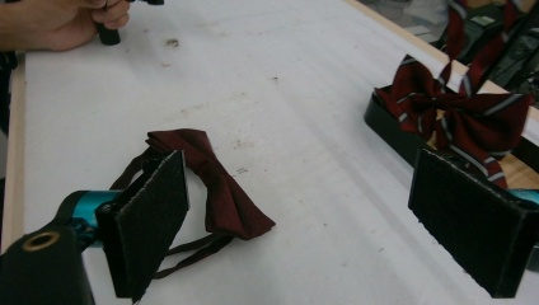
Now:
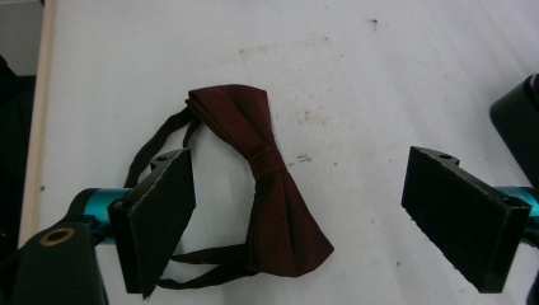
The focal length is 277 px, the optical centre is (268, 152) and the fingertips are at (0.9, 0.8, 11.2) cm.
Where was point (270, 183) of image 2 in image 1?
[217, 183]
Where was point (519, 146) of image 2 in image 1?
[385, 134]
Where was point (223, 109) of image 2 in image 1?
[174, 143]
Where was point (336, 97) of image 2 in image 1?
[258, 128]
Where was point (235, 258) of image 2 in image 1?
[201, 245]
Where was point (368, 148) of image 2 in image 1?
[287, 155]
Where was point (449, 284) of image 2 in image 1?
[363, 230]
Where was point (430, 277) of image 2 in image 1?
[349, 228]
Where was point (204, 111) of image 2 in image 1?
[160, 147]
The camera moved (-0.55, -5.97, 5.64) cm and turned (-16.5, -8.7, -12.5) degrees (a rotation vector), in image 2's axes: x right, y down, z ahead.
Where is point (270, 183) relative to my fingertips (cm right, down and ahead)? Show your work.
Match in image 1: (217, 183)
Lens distortion: small
Without the rotation = (217, 183) rotated by (16.5, 8.7, 12.5) degrees = (262, 96)
Disparity in y = 96 - 183 = -87 px
Pixels from centre = 96 - 152 = -56 px
Depth = (focal length × move down - pixels from centre × move ahead) / disparity = (277 × (-5.97) - (-56) × 5.64) / (-87) = (-1653.69 - (-315.84)) / (-87) = -1337.85 / (-87) = 15.4 cm
Right of the camera = (x - centre x) × depth / focal length = (270 - 268) × 15.4 / 277 = 0.1 cm
Down from the camera = (y - centre y) × depth / focal length = (183 - 152) × 15.4 / 277 = 1.7 cm
Offset = (right, down, depth) - fingertips = (0.1, 1.7, 15.4) - (0.9, 0.8, 11.2) = (-0.8, 0.9, 4.2) cm
If I closed now, would that point be between the fingertips? no
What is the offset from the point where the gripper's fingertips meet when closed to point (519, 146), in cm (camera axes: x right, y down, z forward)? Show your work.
Match in image 1: (385, 134)
Lens distortion: small
Without the rotation = (385, 134) rotated by (16.5, 8.7, 12.5) degrees = (457, 81)
Disparity in y = 81 - 146 = -65 px
Pixels from centre = 81 - 152 = -71 px
Depth = (focal length × move down - pixels from centre × move ahead) / disparity = (277 × (-5.97) - (-71) × 5.64) / (-65) = (-1653.69 - (-400.44)) / (-65) = -1253.25 / (-65) = 19.3 cm
Right of the camera ≈ 17.7 cm
Down from the camera ≈ -0.4 cm
Offset = (right, down, depth) - fingertips = (17.7, -0.4, 19.3) - (0.9, 0.8, 11.2) = (16.8, -1.2, 8.1) cm
If I closed now, would that point be between the fingertips? no
